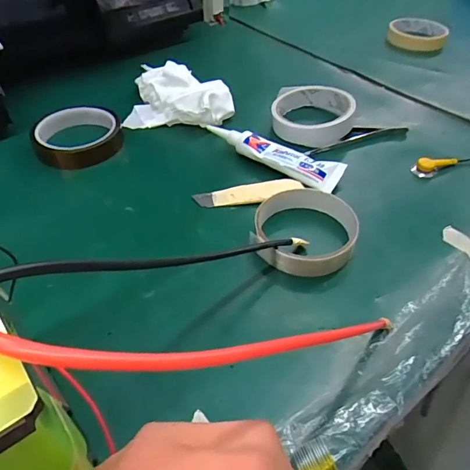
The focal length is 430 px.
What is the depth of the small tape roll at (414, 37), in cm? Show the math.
Edge pixels: (387, 31), (447, 38)
True span ≈ 9.0 cm
Span in the image = sqrt((447 - 387)^2 + (38 - 31)^2) = 60 px
Depth = focal length * true span / span in the image = 430 * 9.0 / 60 = 64.5 cm
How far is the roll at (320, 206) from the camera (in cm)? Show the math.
Edge pixels: (249, 232), (359, 232)
True span ≈ 9.1 cm
Span in the image = 359 - 249 = 110 px
Depth = focal length * true span / span in the image = 430 * 9.1 / 110 = 35.6 cm
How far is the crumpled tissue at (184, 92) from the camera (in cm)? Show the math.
Edge pixels: (128, 115), (234, 112)
True span ≈ 12.1 cm
Span in the image = sqrt((234 - 128)^2 + (115 - 112)^2) = 106 px
Depth = focal length * true span / span in the image = 430 * 12.1 / 106 = 49.1 cm
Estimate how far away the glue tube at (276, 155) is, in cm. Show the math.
Edge pixels: (206, 129), (342, 176)
True span ≈ 14.2 cm
Span in the image = sqrt((342 - 206)^2 + (176 - 129)^2) = 144 px
Depth = focal length * true span / span in the image = 430 * 14.2 / 144 = 42.4 cm
